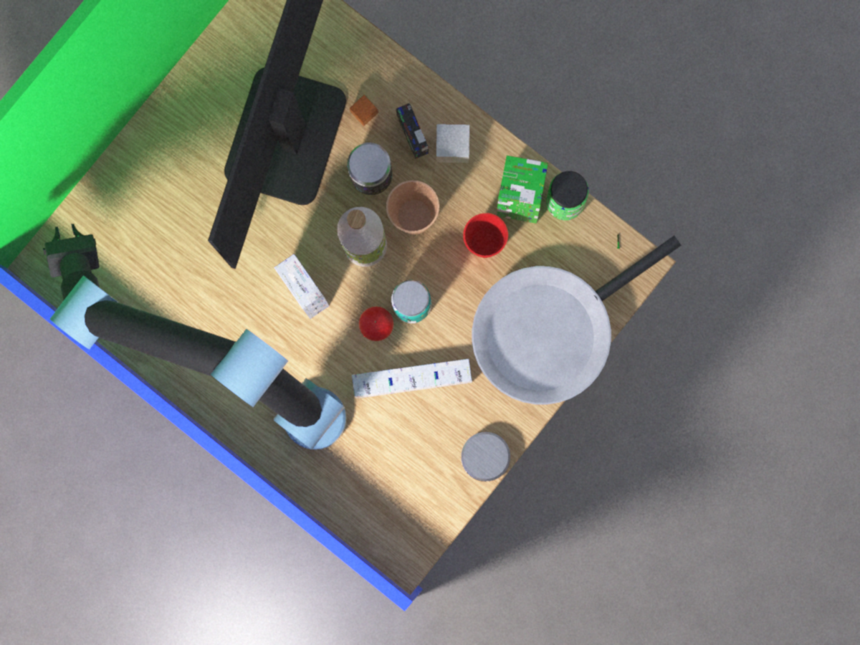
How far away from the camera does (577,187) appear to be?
346.5cm

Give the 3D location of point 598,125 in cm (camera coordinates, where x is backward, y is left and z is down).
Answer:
(-429.3, -35.4, -41.3)

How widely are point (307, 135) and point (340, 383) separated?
0.440 meters

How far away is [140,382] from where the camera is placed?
3421 mm

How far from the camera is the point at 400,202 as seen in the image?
3574 mm

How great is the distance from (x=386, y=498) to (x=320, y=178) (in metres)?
0.573

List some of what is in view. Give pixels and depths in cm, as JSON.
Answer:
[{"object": "cup", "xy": [485, 235], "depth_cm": 358.9}, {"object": "pan", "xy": [548, 330], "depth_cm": 357.0}]

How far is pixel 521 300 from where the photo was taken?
11.731ft

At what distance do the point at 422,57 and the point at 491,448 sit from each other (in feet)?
3.668

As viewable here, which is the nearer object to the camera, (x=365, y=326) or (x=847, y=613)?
(x=365, y=326)

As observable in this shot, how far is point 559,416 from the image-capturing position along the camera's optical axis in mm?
4231

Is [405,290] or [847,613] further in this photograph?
[847,613]

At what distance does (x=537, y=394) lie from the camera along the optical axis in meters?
3.544

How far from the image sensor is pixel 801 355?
13.894 feet

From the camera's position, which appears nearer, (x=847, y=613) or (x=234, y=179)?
(x=234, y=179)

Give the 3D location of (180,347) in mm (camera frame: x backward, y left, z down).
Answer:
(-3163, 386, 38)

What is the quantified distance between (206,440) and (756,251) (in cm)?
139.5

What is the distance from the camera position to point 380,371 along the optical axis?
3.528m
